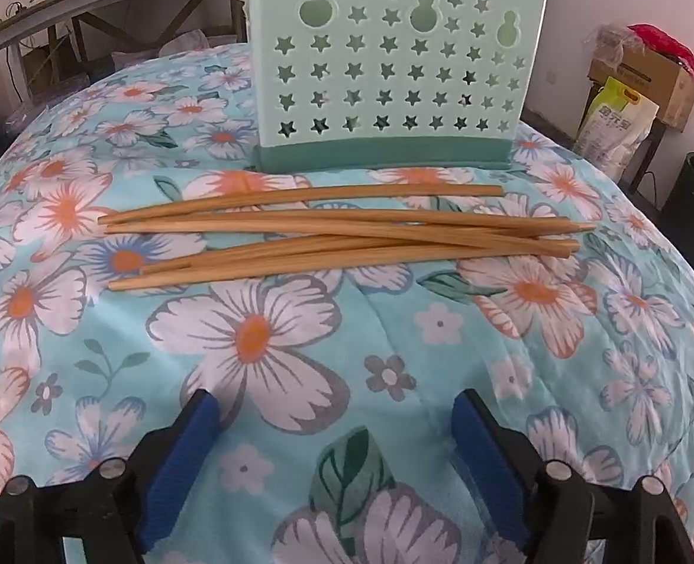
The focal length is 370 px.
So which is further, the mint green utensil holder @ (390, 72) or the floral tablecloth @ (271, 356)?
the mint green utensil holder

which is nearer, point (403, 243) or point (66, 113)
point (403, 243)

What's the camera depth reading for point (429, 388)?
about 0.115 meters

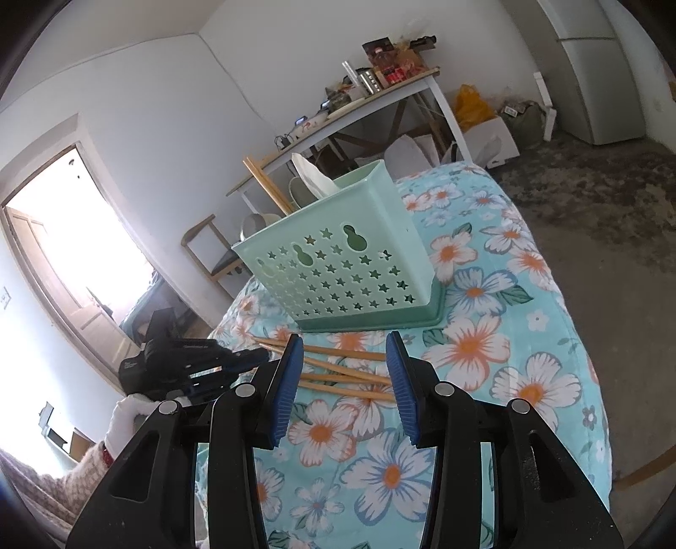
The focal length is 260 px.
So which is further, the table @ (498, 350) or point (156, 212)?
point (156, 212)

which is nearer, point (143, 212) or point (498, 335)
point (498, 335)

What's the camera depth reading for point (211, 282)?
about 1.525 meters

